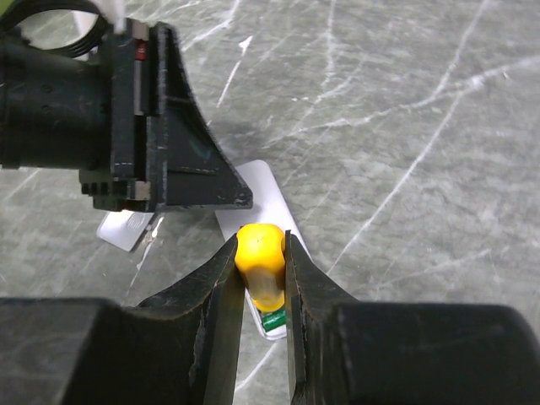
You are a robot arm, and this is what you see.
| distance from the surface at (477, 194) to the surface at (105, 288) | 0.307 metres |
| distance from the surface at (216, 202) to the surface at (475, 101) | 0.262 metres |
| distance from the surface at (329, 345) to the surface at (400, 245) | 0.244 metres |
